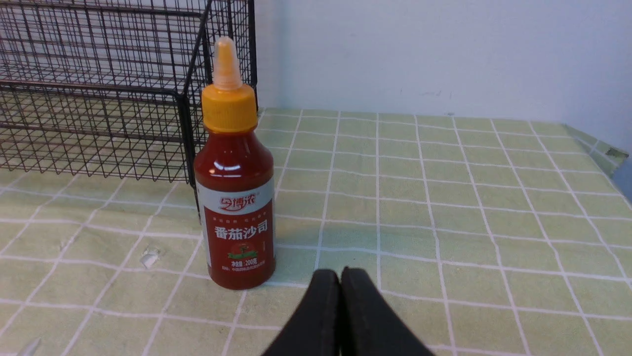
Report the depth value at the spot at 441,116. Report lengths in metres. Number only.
0.597

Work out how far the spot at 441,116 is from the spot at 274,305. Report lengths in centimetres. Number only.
37.9

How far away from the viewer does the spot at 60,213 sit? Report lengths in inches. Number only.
15.5

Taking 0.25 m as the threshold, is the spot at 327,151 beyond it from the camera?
yes

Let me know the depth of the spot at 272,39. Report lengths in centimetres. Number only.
54.5

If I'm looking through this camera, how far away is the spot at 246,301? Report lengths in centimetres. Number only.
32.4

